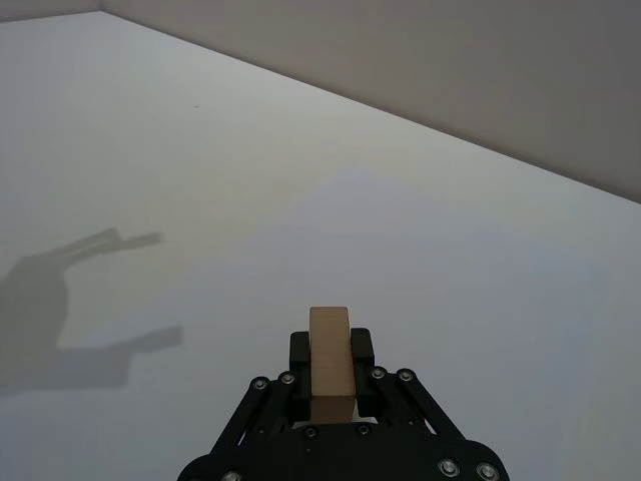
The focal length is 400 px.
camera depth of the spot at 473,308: 23.6cm.
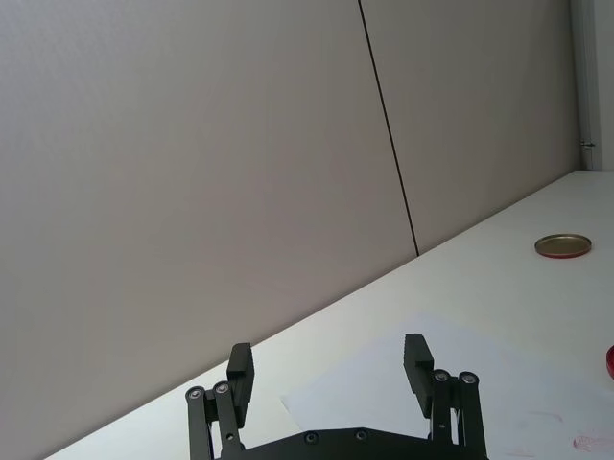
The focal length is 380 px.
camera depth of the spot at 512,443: 27.0cm.
